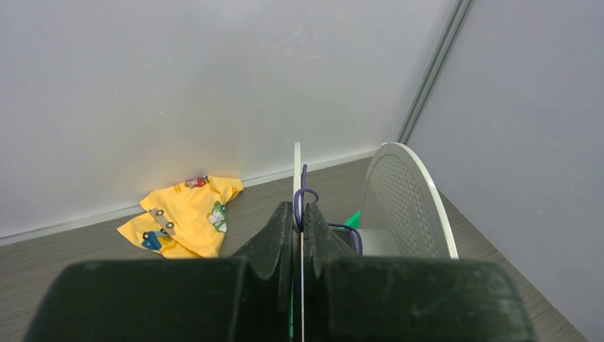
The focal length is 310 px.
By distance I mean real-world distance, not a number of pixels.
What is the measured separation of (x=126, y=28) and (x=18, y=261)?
49.8cm

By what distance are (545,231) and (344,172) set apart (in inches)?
19.44

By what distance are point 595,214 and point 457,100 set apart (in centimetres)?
38.5

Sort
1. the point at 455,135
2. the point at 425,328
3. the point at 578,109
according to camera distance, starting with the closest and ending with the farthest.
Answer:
the point at 425,328
the point at 578,109
the point at 455,135

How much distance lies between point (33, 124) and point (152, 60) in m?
0.229

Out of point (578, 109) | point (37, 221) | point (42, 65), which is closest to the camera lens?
point (42, 65)

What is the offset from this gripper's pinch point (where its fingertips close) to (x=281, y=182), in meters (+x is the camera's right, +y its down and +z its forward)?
(-0.052, 0.009, 0.692)

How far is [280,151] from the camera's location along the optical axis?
2.712 feet

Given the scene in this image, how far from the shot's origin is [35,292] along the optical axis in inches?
21.97

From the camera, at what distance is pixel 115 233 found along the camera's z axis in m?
0.665

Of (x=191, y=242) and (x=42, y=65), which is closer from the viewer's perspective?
(x=42, y=65)

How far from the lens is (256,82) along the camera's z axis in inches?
25.76

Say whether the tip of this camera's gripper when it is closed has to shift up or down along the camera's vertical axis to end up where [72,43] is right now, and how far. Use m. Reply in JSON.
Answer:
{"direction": "up", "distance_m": 0.218}

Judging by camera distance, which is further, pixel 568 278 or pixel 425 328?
pixel 568 278

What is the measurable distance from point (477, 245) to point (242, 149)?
637mm

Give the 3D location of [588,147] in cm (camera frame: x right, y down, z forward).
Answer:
(55.0, -4.8, 58.4)

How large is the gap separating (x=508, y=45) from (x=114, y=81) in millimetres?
806

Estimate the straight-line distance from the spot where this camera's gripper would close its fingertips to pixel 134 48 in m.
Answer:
0.509

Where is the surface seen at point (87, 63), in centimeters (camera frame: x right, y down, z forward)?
(-34.9, -17.9, 49.7)

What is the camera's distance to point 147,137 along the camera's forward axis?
0.632m

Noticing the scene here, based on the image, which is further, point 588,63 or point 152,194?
point 152,194

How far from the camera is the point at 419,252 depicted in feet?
0.505

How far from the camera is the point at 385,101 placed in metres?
0.875

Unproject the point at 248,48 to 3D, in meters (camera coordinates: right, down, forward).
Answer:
(-0.103, -0.243, 0.598)

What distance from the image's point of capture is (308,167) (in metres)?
0.897

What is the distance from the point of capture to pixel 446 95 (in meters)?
0.844

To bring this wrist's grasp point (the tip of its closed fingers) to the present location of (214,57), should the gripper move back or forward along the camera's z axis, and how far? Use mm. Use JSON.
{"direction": "forward", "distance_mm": 431}
